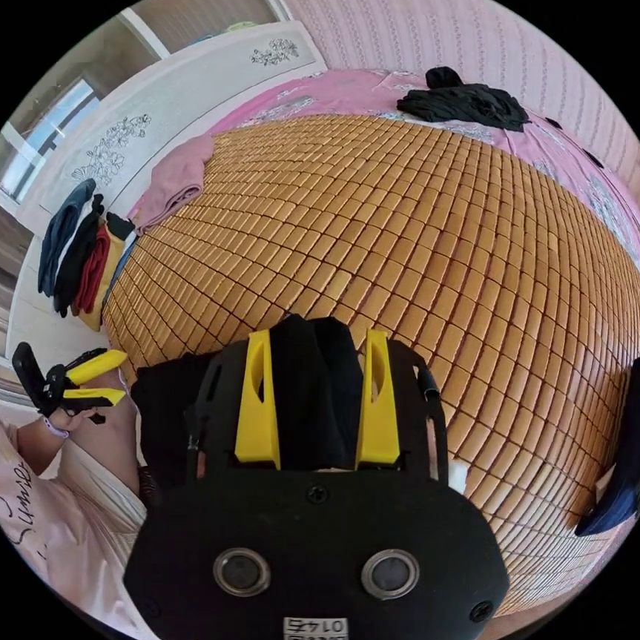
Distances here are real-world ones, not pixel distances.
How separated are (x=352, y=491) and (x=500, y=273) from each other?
0.29m

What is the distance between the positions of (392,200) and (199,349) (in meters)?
0.35

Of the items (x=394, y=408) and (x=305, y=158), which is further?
(x=305, y=158)

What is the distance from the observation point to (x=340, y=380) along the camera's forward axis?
0.639 feet

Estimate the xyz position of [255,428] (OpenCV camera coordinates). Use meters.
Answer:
(-0.022, 0.037, 0.063)

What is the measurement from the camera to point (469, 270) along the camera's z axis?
0.21 meters

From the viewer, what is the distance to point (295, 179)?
1.088 feet

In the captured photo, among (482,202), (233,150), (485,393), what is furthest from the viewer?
(233,150)

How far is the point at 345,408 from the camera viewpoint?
0.610ft

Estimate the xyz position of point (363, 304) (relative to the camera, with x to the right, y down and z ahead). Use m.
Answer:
(0.048, -0.018, 0.231)

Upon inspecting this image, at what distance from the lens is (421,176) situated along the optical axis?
10.83 inches

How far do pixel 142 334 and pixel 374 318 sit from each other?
1.351ft

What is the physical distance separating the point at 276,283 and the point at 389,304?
0.14m

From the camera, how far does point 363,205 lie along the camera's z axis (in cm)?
27.9

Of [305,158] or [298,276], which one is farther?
[305,158]

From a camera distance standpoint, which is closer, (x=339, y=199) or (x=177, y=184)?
(x=339, y=199)

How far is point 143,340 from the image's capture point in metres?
0.30

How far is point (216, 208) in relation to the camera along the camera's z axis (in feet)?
1.22

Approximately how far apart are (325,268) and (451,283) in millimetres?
154

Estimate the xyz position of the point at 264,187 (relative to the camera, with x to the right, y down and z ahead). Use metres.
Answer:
(-0.105, -0.253, 0.346)

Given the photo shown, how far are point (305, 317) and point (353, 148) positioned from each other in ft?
1.22

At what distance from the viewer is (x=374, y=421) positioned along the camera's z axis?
0.214 feet

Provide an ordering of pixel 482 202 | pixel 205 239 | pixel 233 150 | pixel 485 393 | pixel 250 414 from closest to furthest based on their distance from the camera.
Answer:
pixel 250 414, pixel 485 393, pixel 482 202, pixel 205 239, pixel 233 150
